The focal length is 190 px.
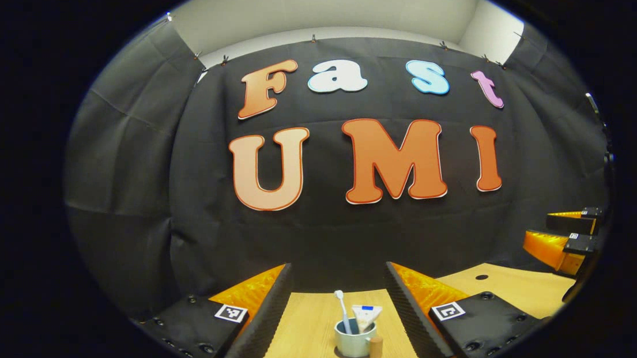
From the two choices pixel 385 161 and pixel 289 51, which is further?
pixel 289 51

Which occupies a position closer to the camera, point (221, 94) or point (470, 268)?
point (470, 268)

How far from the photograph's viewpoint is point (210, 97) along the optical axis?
0.704m

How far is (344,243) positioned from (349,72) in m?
0.793

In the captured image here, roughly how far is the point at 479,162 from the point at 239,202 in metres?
0.990

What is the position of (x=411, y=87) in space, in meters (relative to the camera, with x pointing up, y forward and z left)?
(0.463, 0.637, -0.388)

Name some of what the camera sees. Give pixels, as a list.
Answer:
- pale green ceramic cup (353, 342)
- white toothbrush (343, 308)
- light wooden table (308, 343)

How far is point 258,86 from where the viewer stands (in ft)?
2.383

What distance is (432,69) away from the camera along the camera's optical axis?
0.627m

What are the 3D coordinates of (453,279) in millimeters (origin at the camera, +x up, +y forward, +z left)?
(-468, 496, -546)

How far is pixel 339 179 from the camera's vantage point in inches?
24.25

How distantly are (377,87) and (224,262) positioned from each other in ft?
3.349

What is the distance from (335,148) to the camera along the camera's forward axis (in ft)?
2.073

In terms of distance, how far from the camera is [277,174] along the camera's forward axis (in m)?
0.639

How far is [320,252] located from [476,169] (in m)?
0.729

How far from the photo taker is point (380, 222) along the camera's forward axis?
58.3cm

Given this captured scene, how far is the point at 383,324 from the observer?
35.9 cm
